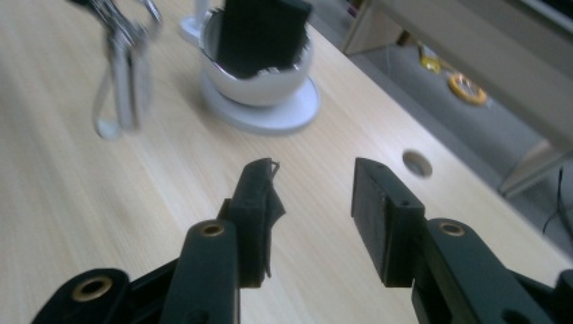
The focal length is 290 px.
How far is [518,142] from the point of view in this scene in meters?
1.849

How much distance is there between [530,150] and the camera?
1.807 meters

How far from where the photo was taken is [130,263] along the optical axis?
0.240 m

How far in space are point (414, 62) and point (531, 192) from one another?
110.8 centimetres

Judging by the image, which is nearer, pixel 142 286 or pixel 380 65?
pixel 142 286

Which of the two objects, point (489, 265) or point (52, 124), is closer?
point (489, 265)

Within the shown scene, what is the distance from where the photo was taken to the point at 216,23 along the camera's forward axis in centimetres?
33.3

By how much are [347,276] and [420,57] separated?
2297 mm

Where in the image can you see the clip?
(120, 73)

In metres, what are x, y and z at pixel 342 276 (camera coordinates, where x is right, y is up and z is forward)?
(0.056, -0.113, 0.290)

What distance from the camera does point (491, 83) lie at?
132.6cm

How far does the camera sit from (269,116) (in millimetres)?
368

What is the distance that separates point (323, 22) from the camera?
7.153 feet

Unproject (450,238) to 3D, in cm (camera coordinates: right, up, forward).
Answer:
(3.7, -1.7, 6.5)

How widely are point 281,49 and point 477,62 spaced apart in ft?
4.572

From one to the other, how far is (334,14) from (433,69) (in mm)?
873

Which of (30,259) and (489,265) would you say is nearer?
(489,265)

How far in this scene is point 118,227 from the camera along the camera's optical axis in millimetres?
254
